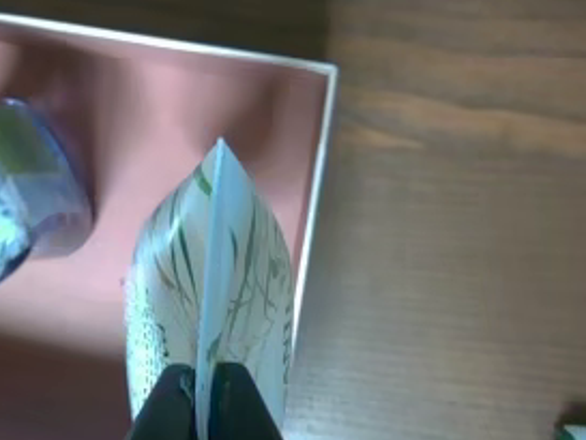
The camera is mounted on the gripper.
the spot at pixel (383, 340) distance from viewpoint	34.8 cm
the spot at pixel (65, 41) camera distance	28.0 cm
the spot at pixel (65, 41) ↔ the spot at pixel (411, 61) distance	16.1 cm
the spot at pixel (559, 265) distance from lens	34.6 cm
